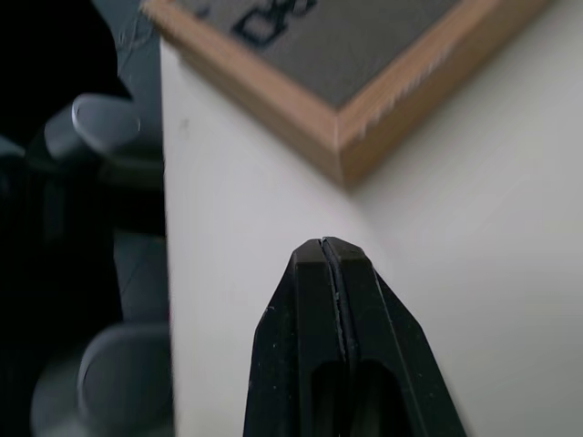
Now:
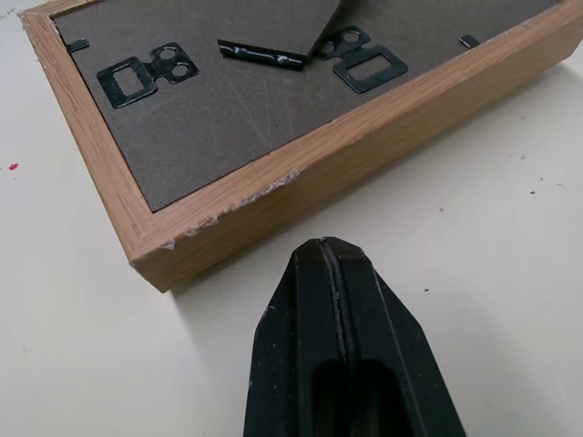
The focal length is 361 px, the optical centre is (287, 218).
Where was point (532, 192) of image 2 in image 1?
out of view
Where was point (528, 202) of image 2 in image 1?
out of view
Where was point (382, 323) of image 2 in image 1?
on the gripper
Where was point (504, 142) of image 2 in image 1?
out of view
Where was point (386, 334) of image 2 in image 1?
on the gripper
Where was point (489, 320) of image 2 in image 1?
out of view
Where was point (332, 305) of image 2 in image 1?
on the gripper
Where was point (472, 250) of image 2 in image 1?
out of view
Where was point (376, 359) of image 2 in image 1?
on the gripper
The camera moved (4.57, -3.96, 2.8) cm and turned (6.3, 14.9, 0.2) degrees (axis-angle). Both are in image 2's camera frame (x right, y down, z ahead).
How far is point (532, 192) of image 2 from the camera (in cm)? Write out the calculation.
Same point in image 1: out of view, so can't triangulate
Estimated depth ≈ 11.9 cm
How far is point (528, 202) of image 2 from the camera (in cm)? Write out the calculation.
Same point in image 1: out of view, so can't triangulate
Estimated depth ≈ 11.7 cm
